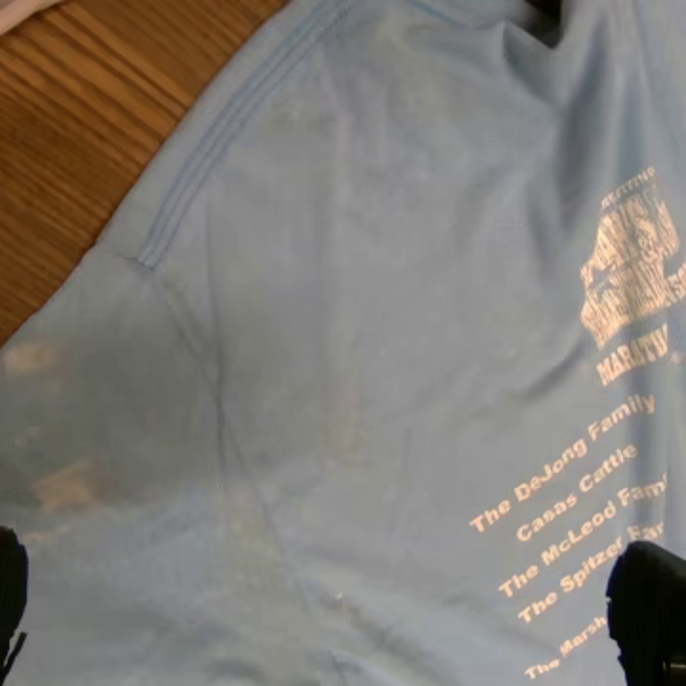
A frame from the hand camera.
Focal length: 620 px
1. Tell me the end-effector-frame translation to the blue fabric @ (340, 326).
Right 0.8 cm, down 3.7 cm and forward 16.9 cm.
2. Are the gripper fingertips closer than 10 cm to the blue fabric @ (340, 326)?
Nope.
